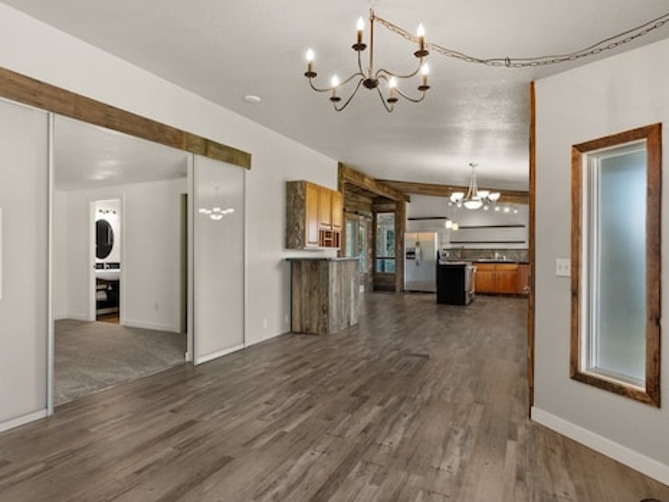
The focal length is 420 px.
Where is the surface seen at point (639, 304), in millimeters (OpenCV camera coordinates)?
(1943, 346, 2947)

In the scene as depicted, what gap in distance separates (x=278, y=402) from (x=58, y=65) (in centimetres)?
313

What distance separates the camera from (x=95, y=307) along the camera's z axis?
7406 millimetres

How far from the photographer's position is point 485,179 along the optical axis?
9.77 m

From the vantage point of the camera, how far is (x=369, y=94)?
171 inches

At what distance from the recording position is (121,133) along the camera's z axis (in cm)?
350

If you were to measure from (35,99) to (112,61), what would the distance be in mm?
847

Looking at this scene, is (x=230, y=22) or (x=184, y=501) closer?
(x=184, y=501)

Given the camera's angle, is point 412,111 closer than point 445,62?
No

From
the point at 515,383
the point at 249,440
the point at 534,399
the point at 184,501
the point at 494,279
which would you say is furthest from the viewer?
the point at 494,279

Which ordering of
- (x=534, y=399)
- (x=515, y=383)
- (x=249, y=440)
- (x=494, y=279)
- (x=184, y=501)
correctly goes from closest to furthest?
(x=184, y=501) → (x=249, y=440) → (x=534, y=399) → (x=515, y=383) → (x=494, y=279)

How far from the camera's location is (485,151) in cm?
697

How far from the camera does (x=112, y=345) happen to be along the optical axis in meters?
5.27

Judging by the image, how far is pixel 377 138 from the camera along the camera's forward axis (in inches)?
244

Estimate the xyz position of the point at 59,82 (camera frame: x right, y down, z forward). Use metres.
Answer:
(-2.07, -1.27, 2.99)

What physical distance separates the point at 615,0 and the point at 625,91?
569 millimetres

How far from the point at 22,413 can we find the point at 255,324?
9.86 feet

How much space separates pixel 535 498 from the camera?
2267 millimetres

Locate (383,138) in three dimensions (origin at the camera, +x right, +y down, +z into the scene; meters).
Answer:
(0.67, -1.61, 6.19)

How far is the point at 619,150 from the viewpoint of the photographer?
10.1 ft

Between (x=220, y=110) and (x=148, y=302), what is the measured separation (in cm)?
363

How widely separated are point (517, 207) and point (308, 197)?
8.85 m

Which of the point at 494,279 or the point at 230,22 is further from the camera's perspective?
the point at 494,279
